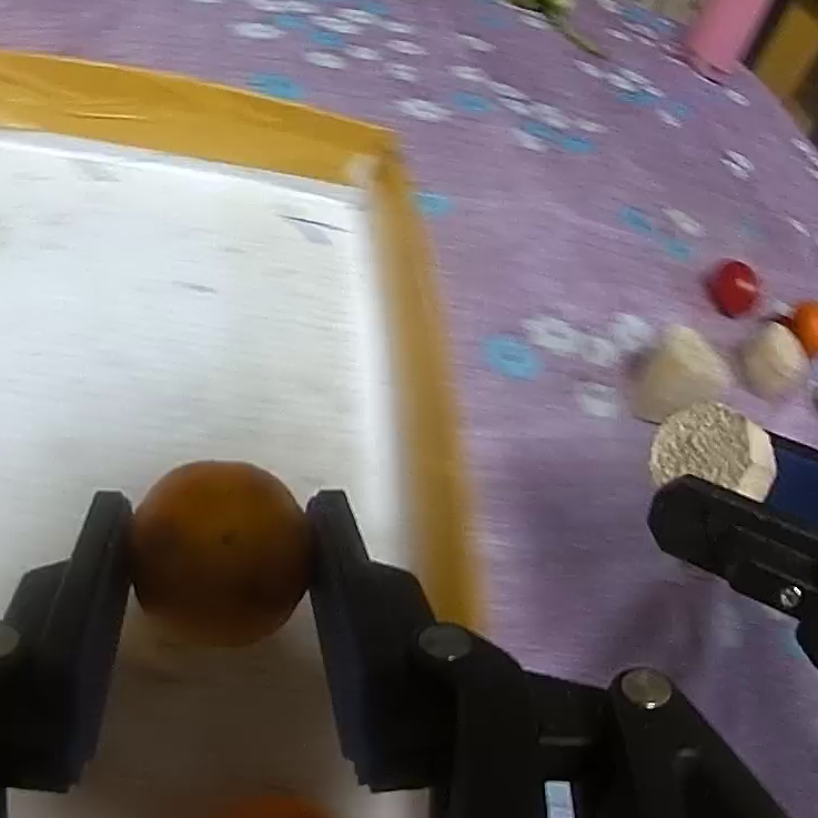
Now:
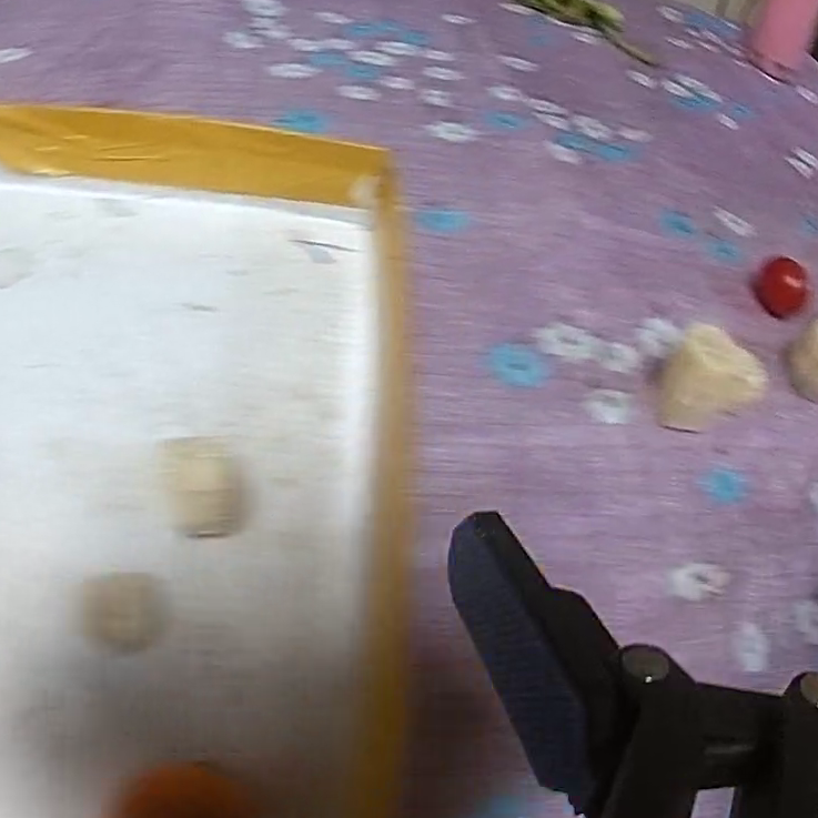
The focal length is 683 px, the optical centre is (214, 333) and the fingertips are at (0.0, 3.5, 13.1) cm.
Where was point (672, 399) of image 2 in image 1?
[653, 395]
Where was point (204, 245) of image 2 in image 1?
[193, 218]
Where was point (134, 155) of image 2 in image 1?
[115, 114]
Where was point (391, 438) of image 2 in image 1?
[424, 437]
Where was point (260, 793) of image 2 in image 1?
[340, 812]
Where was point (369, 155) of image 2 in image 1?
[368, 134]
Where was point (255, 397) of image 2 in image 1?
[269, 390]
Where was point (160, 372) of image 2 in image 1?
[164, 361]
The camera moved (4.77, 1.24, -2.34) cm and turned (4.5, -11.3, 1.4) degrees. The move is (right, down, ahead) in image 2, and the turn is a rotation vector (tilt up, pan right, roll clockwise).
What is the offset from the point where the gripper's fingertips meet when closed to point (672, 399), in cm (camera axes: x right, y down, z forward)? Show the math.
In image 1: (653, 395)
Lens distortion: significant, but it mostly cancels in the depth
Corrected for the turn = (653, 395) rotated by (-4.5, 11.3, -1.4) degrees = (883, 451)
Disparity in x = 883 - 672 = 211 px
Pixels from centre = 883 - 214 = 669 px
Depth = (focal length * move right - pixels from centre * move ahead) / disparity = (683 * 4.77 - 669 * (-2.34)) / 211 = (3257.91 - (-1565.46)) / 211 = 4823.37 / 211 = 22.9 cm
Right of the camera ~ 18.4 cm
Down from the camera ~ 2.6 cm
From the fingertips = (right, down, depth) - fingertips = (18.4, 2.6, 22.9) - (0.0, 3.5, 13.1) = (18.4, -0.9, 9.8) cm
Would closing now pinch that exact spot? no
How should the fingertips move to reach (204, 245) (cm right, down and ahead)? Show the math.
In image 1: (193, 218)
Lens distortion: small
Corrected for the turn = (193, 218) rotated by (-4.5, 11.3, -1.4) degrees = (326, 270)
Disparity in x = 326 - 204 = 122 px
Pixels from centre = 326 - 214 = 112 px
Depth = (focal length * move right - pixels from centre * move ahead) / disparity = (683 * 4.77 - 112 * (-2.34)) / 122 = (3257.91 - (-262.08)) / 122 = 3519.99 / 122 = 28.9 cm
Right of the camera = (x - centre x) * depth / focal length = (204 - 214) * 28.9 / 683 = -0.4 cm
Down from the camera = (y - centre y) * depth / focal length = (245 - 333) * 28.9 / 683 = -3.7 cm
From the fingertips = (right, down, depth) - fingertips = (-0.4, -3.7, 28.9) - (0.0, 3.5, 13.1) = (-0.4, -7.2, 15.8) cm
Would closing now pinch that exact spot? no
